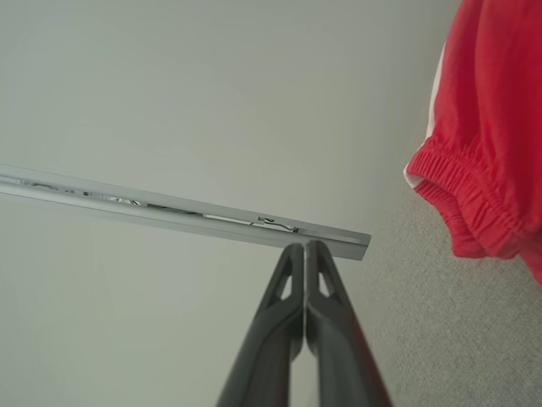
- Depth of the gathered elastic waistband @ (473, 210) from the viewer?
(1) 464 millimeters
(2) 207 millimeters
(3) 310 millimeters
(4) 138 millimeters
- 4
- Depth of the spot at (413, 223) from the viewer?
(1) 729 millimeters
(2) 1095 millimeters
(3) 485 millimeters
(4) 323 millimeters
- 4
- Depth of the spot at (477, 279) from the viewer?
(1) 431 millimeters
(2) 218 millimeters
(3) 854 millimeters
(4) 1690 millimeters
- 2
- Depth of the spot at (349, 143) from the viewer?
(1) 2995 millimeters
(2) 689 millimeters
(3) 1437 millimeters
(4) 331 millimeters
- 2
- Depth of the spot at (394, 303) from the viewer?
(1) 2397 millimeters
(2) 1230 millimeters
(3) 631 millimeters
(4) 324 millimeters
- 4
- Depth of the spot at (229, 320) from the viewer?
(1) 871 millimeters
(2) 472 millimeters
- 1
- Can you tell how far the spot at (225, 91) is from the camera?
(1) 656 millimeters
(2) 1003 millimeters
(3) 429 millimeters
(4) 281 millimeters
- 1
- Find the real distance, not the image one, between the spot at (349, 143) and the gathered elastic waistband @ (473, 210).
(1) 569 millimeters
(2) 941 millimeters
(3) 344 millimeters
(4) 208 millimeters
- 1
